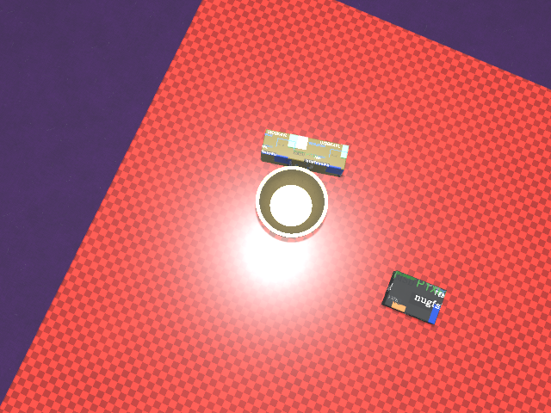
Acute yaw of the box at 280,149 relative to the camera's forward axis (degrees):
82°
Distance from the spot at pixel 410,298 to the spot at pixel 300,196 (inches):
6.9 inches
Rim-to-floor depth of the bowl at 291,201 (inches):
1.2 inches
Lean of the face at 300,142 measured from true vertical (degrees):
90°
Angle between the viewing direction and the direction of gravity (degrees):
9°
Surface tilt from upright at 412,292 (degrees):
90°
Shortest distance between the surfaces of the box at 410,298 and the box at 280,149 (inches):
5.1 inches
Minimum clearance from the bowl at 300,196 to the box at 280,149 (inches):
0.2 inches
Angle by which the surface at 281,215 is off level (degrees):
0°
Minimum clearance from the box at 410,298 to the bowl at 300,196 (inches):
4.1 inches
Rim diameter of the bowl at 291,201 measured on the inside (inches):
3.0 inches
